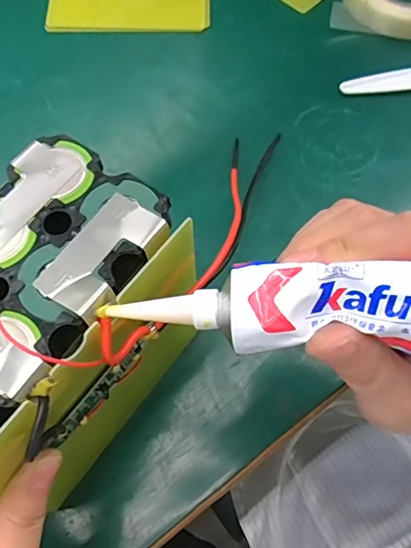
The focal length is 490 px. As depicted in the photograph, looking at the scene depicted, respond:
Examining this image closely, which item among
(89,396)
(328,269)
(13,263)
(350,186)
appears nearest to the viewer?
(328,269)

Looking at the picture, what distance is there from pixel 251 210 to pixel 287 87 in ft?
0.41

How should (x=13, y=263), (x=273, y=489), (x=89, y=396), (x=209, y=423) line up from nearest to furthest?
(x=13, y=263), (x=89, y=396), (x=209, y=423), (x=273, y=489)

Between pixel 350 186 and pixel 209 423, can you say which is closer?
pixel 209 423

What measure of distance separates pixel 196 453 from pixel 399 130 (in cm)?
28.8

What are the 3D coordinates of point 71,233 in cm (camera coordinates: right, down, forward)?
(-5.2, -1.6, 19.5)

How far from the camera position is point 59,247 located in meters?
0.19

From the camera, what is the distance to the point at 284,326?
155 millimetres

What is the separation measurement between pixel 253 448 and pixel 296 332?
0.534 ft

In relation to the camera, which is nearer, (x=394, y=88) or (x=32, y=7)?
(x=394, y=88)

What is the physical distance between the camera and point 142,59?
420 millimetres

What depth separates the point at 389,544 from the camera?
1.104 ft

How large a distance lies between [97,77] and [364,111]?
0.718 feet

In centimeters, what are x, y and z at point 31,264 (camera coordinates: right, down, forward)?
(-6.5, -0.4, 19.0)

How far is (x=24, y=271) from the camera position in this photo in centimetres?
18.8

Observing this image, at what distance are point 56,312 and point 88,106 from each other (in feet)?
0.87

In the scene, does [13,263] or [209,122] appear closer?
[13,263]

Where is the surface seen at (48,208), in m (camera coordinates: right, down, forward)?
(-0.062, -0.026, 0.200)

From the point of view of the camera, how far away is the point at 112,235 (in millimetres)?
194

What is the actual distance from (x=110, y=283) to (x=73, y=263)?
17 mm

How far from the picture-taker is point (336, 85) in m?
0.41

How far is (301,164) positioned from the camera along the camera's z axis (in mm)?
376
